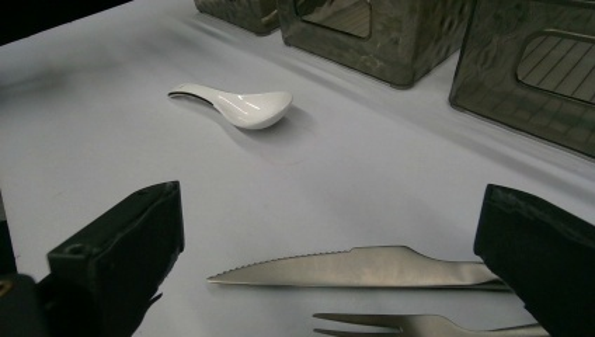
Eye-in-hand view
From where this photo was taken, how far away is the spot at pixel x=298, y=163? ~198 mm
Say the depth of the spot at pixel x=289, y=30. ~292 mm
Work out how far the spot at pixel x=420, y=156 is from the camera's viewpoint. ~186 mm
